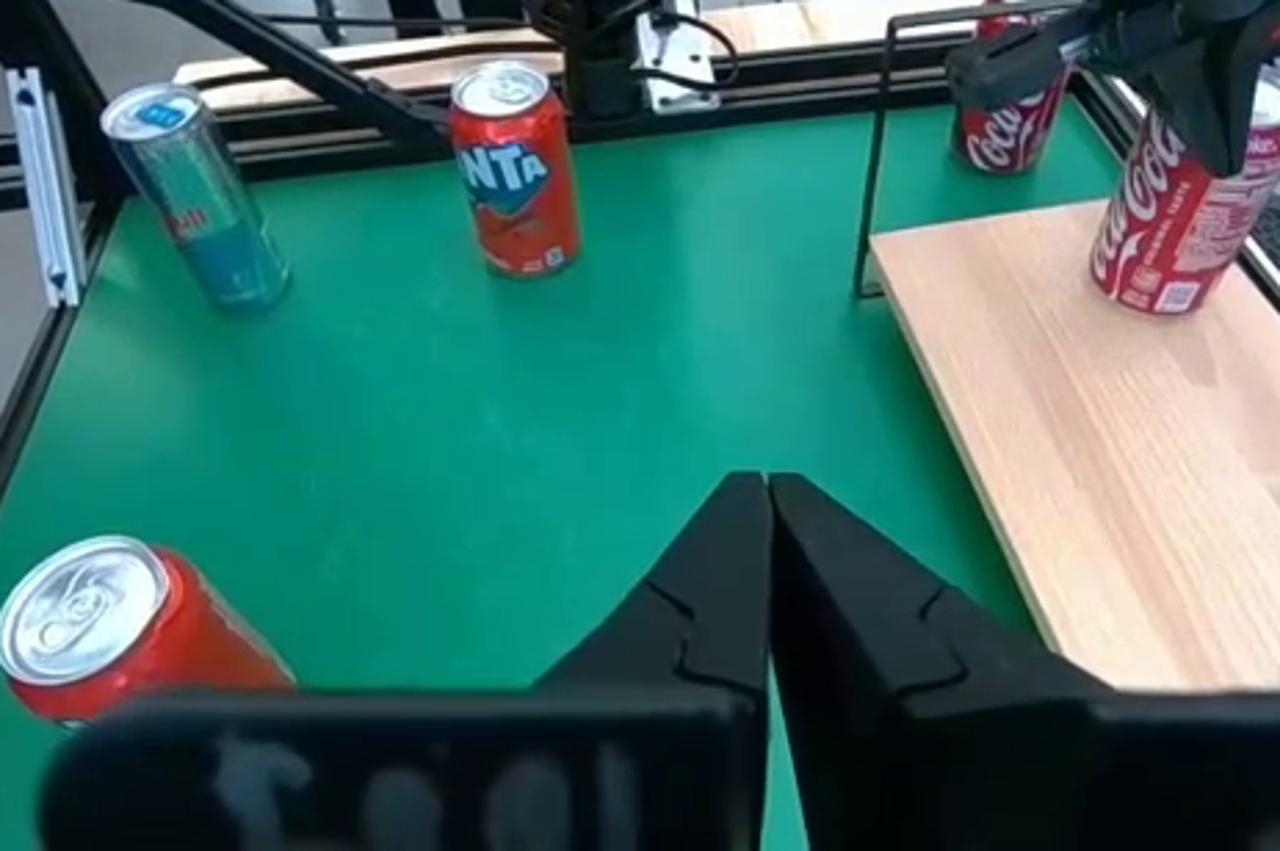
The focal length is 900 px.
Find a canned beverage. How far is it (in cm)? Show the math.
Pixel: (1184, 214)
Opposite edges: (1129, 152), (1258, 216)
Size in pixels = √((1258 - 1129)² + (216 - 152)²) = 144 px
Physical size ≈ 6.6 cm
Distance from the camera = focal length · physical size / size in pixels = 900 · 6.6 / 144 = 41.2 cm
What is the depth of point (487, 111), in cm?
49.2
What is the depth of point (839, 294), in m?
0.559
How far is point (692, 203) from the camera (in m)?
0.617
